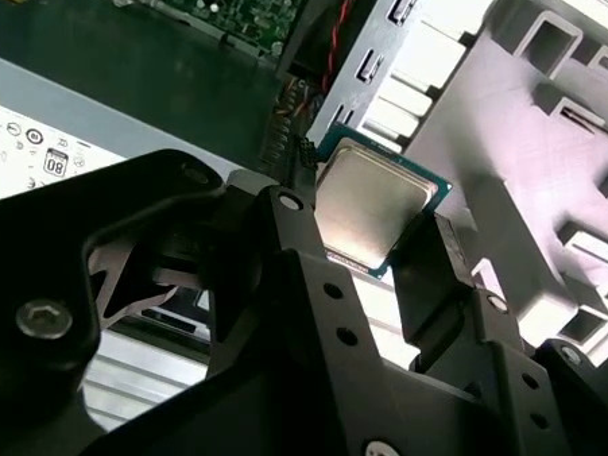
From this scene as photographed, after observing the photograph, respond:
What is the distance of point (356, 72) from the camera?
18.6cm

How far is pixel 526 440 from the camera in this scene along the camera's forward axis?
7.9 cm

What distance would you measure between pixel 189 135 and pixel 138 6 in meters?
0.143

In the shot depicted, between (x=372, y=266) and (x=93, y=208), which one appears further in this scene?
(x=372, y=266)

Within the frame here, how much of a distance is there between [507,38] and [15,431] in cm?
33.0

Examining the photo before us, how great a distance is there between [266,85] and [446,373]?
0.240 m

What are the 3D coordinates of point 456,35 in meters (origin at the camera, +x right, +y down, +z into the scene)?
(0.099, -0.124, 0.343)

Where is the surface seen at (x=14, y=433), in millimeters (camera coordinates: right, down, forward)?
(-35, 25, 64)

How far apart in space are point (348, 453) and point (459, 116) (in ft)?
1.104

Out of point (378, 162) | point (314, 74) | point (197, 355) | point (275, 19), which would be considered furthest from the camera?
point (275, 19)

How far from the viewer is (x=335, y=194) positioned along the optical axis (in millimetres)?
149

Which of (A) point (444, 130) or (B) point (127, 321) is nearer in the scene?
(B) point (127, 321)

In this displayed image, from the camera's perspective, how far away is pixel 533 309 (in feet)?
0.894

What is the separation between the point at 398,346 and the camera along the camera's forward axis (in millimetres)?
489

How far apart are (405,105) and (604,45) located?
0.414 ft

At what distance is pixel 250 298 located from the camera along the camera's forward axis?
10.2cm

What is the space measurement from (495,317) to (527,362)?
0.056 ft

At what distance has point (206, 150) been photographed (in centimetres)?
22.2

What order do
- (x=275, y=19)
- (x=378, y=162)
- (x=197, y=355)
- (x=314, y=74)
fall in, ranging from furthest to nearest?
(x=275, y=19), (x=197, y=355), (x=314, y=74), (x=378, y=162)

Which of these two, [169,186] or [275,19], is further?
[275,19]

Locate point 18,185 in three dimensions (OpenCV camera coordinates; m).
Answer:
(-0.123, -0.018, 0.234)

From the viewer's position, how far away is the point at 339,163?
0.144 metres

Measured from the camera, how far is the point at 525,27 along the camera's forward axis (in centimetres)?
30.3
